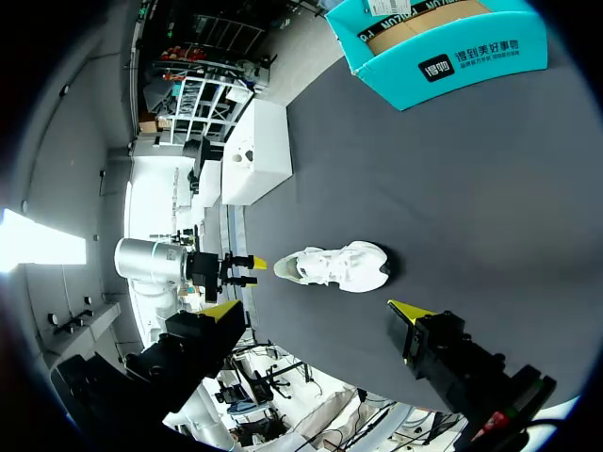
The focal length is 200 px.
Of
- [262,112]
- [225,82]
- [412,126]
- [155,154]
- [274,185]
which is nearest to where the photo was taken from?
[412,126]

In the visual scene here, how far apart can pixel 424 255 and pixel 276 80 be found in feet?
10.45

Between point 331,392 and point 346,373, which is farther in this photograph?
point 331,392

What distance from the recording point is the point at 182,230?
3.42 meters

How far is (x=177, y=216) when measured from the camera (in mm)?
3365

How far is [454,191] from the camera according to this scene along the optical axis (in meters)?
0.27

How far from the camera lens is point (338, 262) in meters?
0.37

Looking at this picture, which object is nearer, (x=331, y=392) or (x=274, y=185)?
(x=274, y=185)

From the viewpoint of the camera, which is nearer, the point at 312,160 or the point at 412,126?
the point at 412,126

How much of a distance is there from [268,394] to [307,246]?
3.10m

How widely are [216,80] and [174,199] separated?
240.7 centimetres

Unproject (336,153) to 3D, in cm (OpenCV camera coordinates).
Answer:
(5.4, -20.1, 47.7)

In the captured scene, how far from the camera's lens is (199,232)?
7.559 ft

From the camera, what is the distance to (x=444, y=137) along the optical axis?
27.1 centimetres

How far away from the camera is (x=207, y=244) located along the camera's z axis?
6.556ft

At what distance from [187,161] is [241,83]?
8.295 feet

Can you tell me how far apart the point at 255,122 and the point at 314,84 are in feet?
0.78

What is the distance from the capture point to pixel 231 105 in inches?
134.46

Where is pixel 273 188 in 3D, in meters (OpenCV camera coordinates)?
(-0.160, -0.163, 0.729)

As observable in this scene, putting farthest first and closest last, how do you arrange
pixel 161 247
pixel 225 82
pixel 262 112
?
pixel 225 82 → pixel 262 112 → pixel 161 247

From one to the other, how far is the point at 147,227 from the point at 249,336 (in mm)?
3602

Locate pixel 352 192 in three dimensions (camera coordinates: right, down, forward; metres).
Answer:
(0.085, -0.091, 0.447)

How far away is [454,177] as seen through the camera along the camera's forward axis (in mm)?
268
